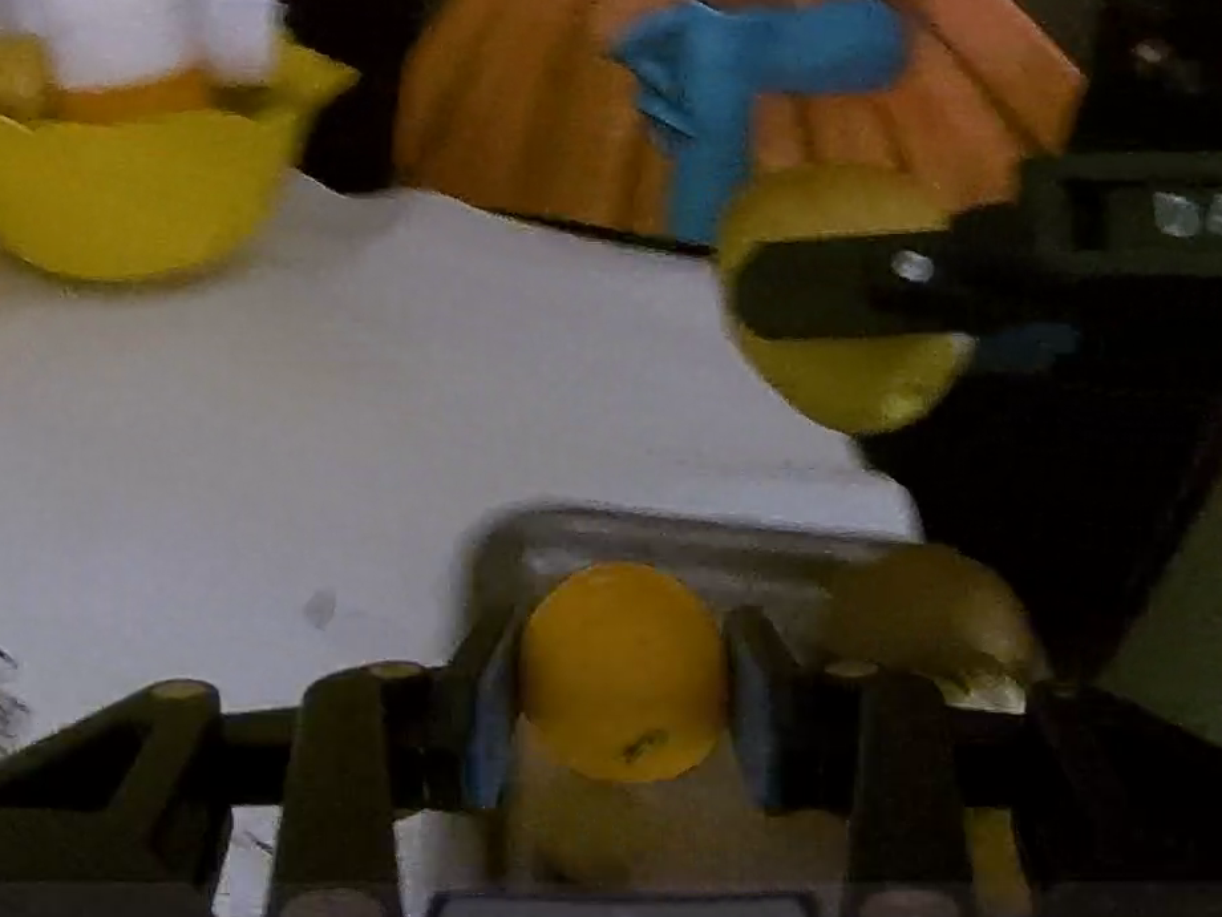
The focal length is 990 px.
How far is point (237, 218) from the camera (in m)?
0.444
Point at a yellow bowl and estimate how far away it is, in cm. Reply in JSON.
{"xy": [106, 202], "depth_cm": 38.9}
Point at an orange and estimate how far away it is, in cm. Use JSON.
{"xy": [623, 671], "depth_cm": 12.6}
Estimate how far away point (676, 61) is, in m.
0.789
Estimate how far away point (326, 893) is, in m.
0.062
